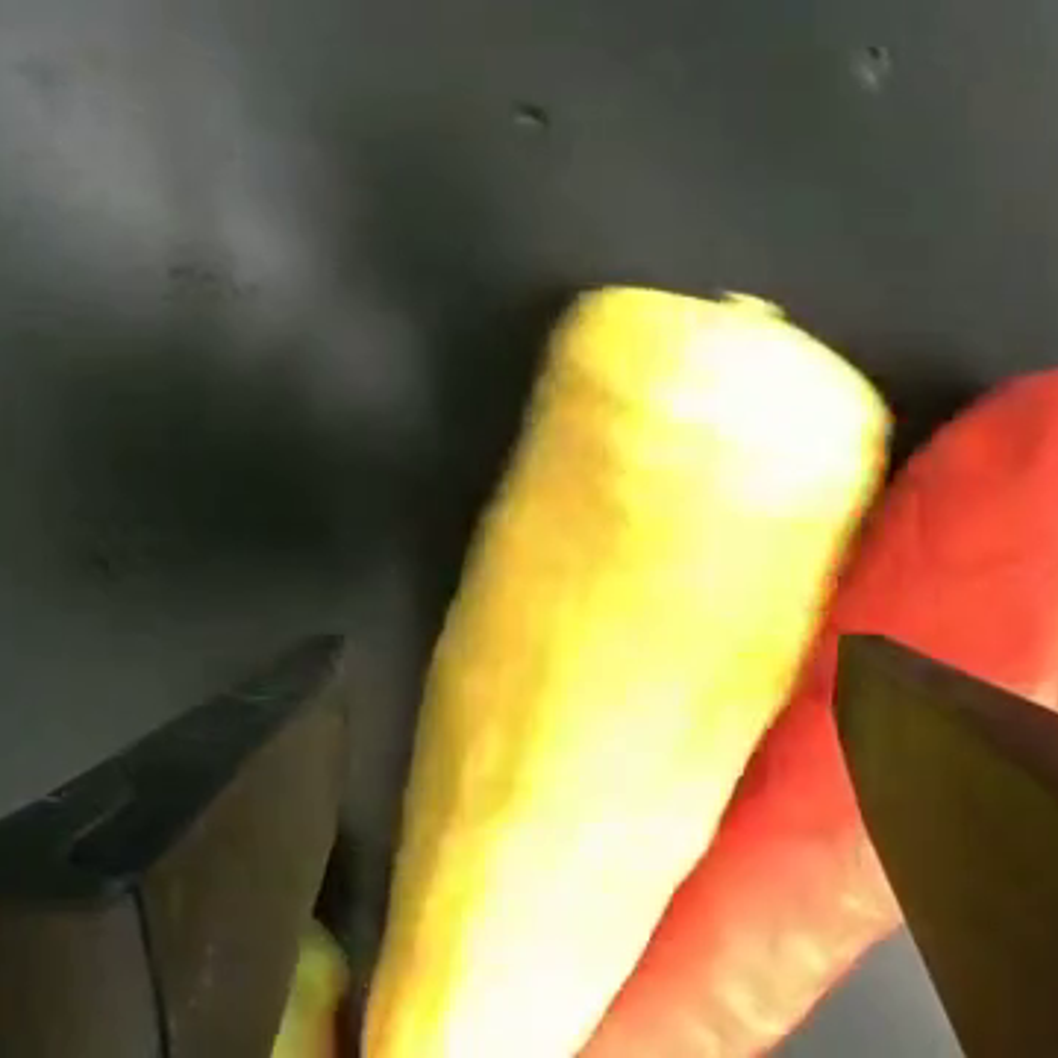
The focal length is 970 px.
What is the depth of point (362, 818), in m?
0.14
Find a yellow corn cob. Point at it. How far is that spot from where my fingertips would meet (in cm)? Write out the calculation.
Where the fingertips would meet: at (619, 686), depth ≈ 10.9 cm
Yellow corn cob: at (697, 459), depth ≈ 10.1 cm
Forward = object depth - fingertip depth = 10.1 - 10.9 = -0.8 cm
Right of the fingertips ≈ 0.7 cm
Down from the fingertips ≈ -2.5 cm
Total distance = √(forward² + right² + down²) = √((-0.8)² + 0.7² + (-2.5)²) = 2.7 cm
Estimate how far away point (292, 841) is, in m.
0.09
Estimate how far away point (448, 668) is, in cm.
11.7
